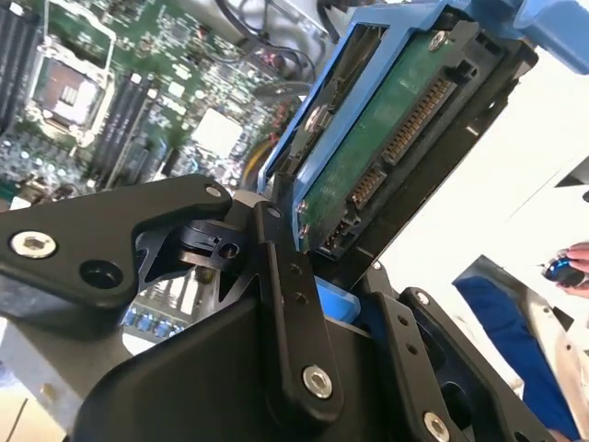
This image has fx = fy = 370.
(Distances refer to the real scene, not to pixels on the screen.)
[INFO] Distance (the spot at (345, 127), the spot at (466, 374)): 0.082 m
[INFO] est. distance the spot at (340, 87) to the spot at (315, 42): 0.295 m
[INFO] the spot at (340, 87) z-depth: 0.147 m
[INFO] viewer distance to the spot at (447, 398): 0.099 m
[INFO] the spot at (315, 42) observed depth: 0.405 m
[INFO] the spot at (464, 69) distance from the spot at (549, 203): 0.620 m
[INFO] camera-nearest of the spot at (549, 203) and the spot at (464, 69): the spot at (464, 69)
